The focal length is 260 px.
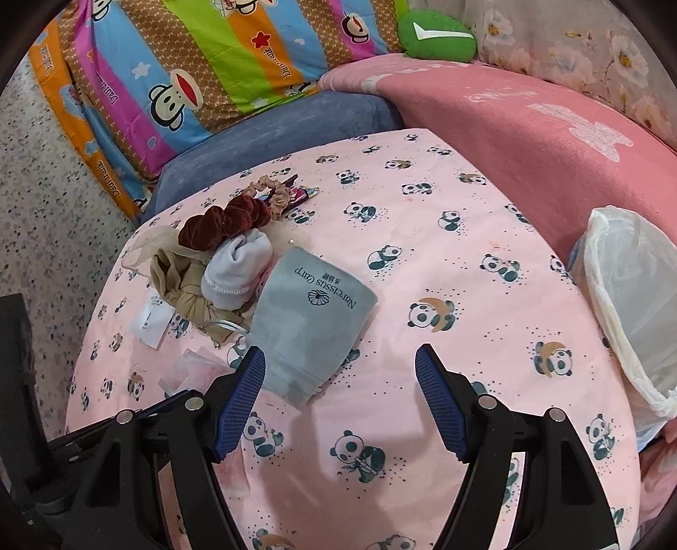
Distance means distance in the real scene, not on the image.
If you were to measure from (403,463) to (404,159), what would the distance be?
0.35 m

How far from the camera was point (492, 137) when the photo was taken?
0.37m

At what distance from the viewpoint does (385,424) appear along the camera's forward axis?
146 mm

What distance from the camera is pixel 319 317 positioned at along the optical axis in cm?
16.8

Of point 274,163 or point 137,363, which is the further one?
point 274,163

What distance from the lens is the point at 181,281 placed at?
0.629 feet

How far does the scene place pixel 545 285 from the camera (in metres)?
0.17

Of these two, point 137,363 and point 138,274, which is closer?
point 137,363

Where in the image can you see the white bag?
[634, 296]

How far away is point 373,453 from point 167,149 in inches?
39.94

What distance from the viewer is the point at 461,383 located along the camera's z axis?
0.09 metres

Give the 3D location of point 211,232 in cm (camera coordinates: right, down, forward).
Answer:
(-9.5, -3.8, 17.4)

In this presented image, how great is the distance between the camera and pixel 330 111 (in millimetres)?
621

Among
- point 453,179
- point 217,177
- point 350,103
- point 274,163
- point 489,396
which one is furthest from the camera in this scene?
point 350,103

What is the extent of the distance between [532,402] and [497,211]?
19.1 cm

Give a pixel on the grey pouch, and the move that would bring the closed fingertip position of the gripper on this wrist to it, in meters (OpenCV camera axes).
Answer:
(311, 326), offset (-0.019, -0.010, 0.037)

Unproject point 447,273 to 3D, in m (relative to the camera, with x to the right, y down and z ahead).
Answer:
(0.087, -0.009, 0.202)

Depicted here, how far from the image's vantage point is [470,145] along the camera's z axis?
0.44 meters
